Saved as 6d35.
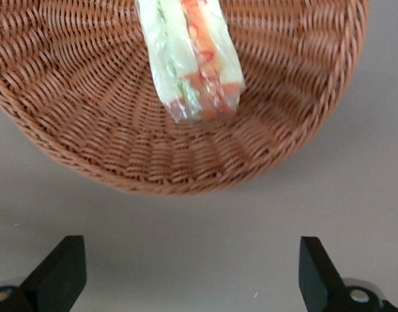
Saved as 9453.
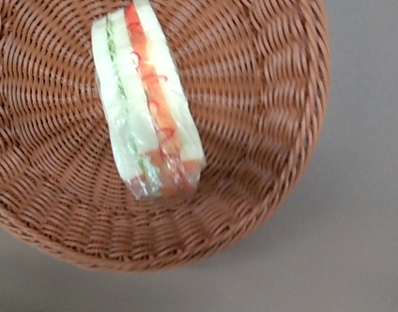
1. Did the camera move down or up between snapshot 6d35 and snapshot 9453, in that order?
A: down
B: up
B
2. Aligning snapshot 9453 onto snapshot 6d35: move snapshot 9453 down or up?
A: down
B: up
B
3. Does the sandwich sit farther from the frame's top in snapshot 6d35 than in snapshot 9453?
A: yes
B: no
B
